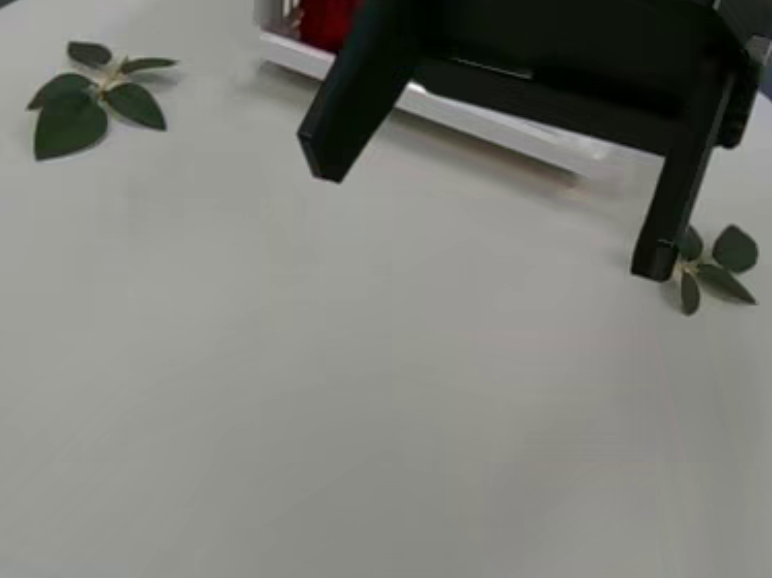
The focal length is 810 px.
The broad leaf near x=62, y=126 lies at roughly 58.6 centimetres from the camera.
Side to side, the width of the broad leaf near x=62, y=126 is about 5.1 centimetres.
